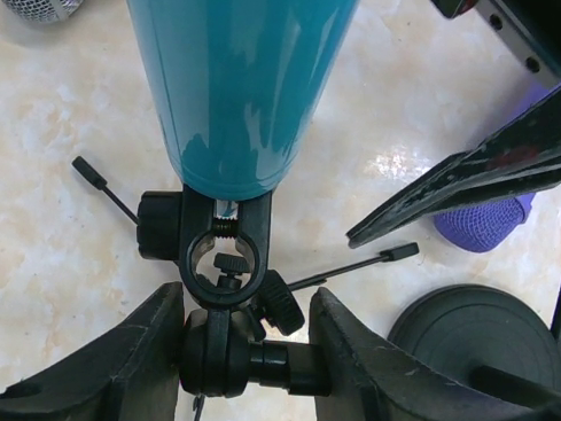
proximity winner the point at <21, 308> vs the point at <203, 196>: the point at <203, 196>
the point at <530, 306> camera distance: 32.6 centimetres
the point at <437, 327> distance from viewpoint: 30.2 centimetres
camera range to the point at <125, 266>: 29.7 centimetres
